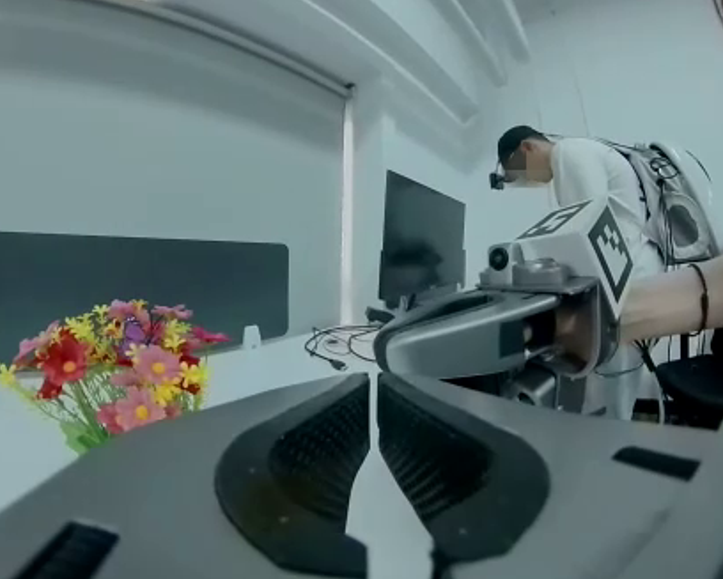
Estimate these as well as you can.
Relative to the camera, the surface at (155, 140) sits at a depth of 57.9 cm.
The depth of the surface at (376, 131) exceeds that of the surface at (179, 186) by 33.4 cm.
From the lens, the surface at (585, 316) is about 13.2 cm away.
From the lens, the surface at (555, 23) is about 103.0 cm away.
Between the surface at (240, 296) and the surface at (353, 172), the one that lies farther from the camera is the surface at (353, 172).
